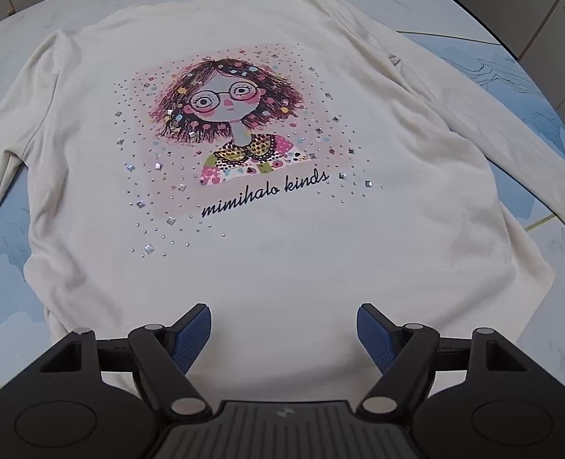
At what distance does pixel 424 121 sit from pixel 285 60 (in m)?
0.144

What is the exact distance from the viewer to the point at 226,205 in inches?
8.58

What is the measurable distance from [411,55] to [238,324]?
1.144 feet

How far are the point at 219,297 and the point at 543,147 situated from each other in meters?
0.407

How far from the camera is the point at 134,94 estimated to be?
25.7 cm

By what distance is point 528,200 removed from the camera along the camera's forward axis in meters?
0.264

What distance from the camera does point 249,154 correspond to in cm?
23.7

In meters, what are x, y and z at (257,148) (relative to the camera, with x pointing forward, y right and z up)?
(0.240, -0.019, 0.061)

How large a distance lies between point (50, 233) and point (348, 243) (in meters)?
0.205

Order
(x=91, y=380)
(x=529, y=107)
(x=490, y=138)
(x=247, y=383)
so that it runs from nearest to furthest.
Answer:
(x=91, y=380) < (x=247, y=383) < (x=490, y=138) < (x=529, y=107)

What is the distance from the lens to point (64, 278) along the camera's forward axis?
0.171 meters

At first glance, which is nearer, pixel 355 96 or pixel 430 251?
pixel 430 251

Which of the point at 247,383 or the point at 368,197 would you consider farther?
the point at 368,197

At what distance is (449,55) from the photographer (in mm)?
350

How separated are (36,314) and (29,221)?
0.075 metres

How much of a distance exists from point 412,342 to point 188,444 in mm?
69

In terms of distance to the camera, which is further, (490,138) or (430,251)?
(490,138)

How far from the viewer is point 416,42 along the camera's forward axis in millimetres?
349

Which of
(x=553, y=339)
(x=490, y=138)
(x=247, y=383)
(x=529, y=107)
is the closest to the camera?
(x=247, y=383)

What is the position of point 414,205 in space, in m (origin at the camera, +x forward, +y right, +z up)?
(0.230, 0.098, 0.018)

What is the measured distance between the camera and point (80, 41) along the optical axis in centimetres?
28.7

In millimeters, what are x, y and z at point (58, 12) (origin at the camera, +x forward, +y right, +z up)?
(326, -341, 330)

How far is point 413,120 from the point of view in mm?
256
